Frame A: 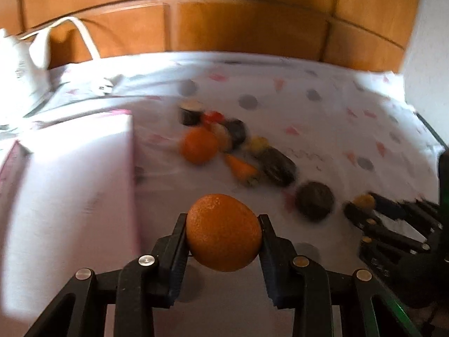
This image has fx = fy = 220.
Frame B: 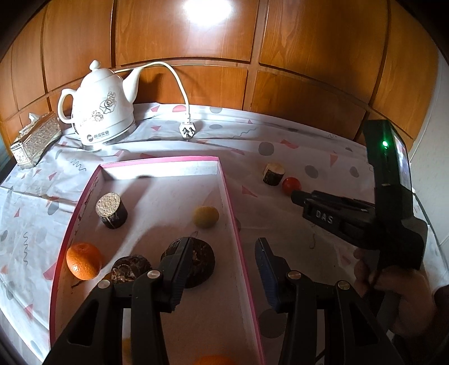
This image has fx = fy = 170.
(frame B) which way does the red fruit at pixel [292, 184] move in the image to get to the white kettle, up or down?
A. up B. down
A
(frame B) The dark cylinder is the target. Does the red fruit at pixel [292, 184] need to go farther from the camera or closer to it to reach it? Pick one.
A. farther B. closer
B
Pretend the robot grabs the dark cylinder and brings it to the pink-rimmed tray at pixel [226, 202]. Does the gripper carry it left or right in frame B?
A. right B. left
A
